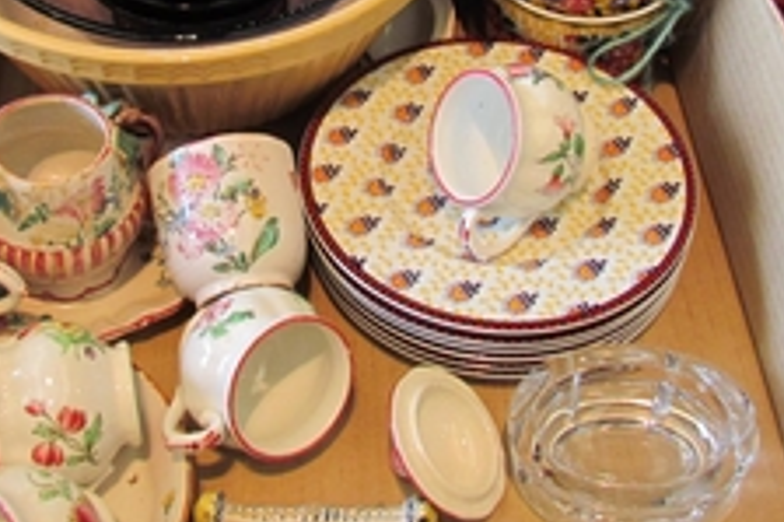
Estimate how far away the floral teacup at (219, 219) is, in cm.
63.7
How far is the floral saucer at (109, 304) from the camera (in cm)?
68.4
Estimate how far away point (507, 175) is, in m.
0.64
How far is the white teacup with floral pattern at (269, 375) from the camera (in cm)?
62.1
